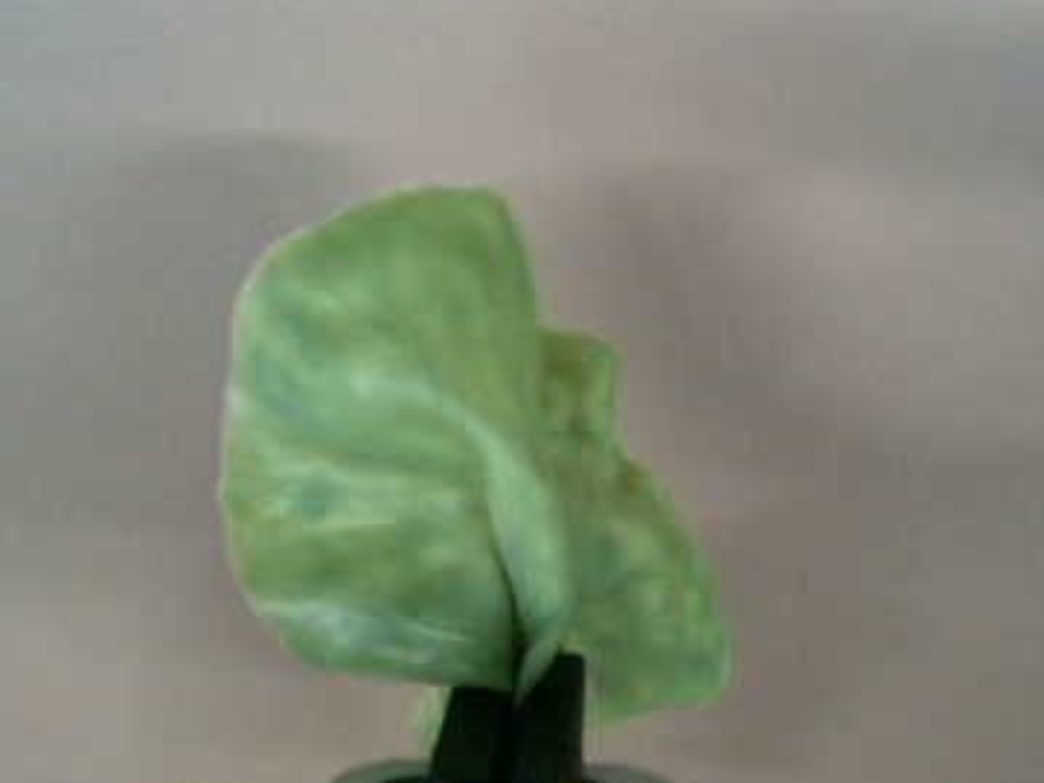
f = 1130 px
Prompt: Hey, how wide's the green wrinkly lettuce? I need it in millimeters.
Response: 57 millimetres

